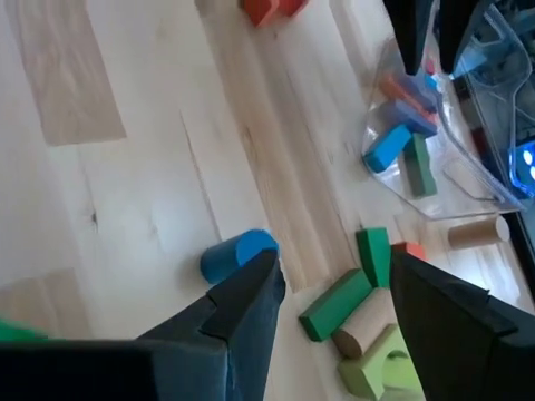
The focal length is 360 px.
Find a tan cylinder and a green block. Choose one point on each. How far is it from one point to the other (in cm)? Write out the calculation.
Tan cylinder: pixel (370, 318), depth ≈ 30.2 cm
Green block: pixel (331, 310), depth ≈ 29.5 cm
Difference in the image plane ≈ 3.4 cm
Depth difference = 30.2 − 29.5 = 0.7 cm
Straight-line distance = √(difference in the image plane² + depth difference²) = √(3.4² + 0.7²) = 3.5 cm
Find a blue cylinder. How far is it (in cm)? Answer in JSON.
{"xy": [226, 256], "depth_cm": 21.8}
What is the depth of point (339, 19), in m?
0.424
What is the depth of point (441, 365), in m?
0.076
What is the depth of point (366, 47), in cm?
44.4
